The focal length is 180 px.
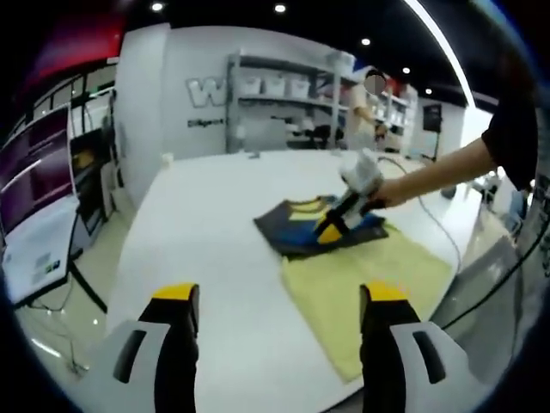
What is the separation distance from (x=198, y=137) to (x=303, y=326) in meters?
2.74

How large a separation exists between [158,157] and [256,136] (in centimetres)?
139.3

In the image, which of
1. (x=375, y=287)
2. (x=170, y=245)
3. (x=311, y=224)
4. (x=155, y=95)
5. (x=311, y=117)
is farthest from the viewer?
(x=311, y=117)

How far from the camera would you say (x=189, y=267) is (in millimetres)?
302

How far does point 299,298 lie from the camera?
262mm

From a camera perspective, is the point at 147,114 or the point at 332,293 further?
the point at 147,114

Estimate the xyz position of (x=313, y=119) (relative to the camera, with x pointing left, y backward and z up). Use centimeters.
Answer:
(-60.3, -293.3, 154.8)

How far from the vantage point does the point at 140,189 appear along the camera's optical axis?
2.05 meters

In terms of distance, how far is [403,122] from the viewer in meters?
3.35

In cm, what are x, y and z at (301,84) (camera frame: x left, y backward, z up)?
(-30.1, -208.0, 166.1)

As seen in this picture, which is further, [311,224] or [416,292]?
[311,224]

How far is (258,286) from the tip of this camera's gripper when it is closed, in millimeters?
181

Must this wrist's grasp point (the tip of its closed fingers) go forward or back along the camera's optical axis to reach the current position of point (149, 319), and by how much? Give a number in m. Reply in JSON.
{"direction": "back", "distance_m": 0.066}

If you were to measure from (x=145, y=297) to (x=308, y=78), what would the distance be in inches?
136.27

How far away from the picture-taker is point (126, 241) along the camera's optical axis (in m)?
0.33

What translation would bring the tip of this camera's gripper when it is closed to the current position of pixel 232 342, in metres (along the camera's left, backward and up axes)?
(0.060, -0.066, -0.130)

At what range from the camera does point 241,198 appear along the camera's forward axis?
0.56 meters

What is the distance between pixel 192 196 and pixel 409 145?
527.6 centimetres

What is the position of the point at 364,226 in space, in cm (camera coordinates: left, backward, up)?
(-22.6, -44.4, -5.2)

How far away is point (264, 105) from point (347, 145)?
65.10 inches

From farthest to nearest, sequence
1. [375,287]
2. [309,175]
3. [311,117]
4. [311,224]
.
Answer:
[311,117] > [309,175] > [311,224] > [375,287]

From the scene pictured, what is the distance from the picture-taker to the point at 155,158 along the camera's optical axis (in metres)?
2.01

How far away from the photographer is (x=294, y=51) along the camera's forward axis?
2.25 m

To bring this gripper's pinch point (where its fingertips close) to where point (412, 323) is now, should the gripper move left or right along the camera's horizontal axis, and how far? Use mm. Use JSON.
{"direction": "right", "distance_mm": 62}

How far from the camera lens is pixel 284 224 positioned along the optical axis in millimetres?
441

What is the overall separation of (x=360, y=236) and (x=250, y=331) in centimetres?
32.6
